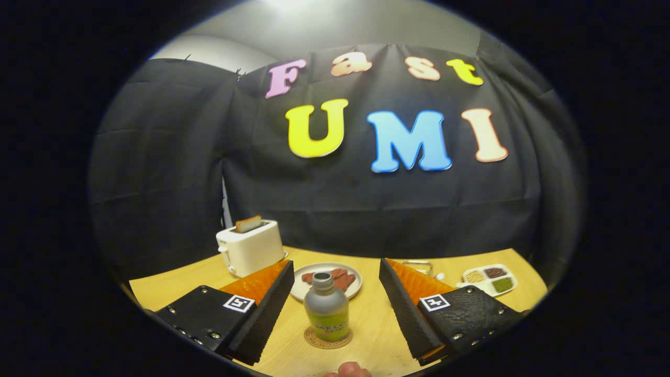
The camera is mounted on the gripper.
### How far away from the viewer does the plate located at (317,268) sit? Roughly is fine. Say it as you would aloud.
Forty-six centimetres

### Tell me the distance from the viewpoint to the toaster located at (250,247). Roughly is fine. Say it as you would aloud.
Forty-two centimetres

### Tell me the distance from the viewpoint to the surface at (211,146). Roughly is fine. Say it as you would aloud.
Seventy-five centimetres

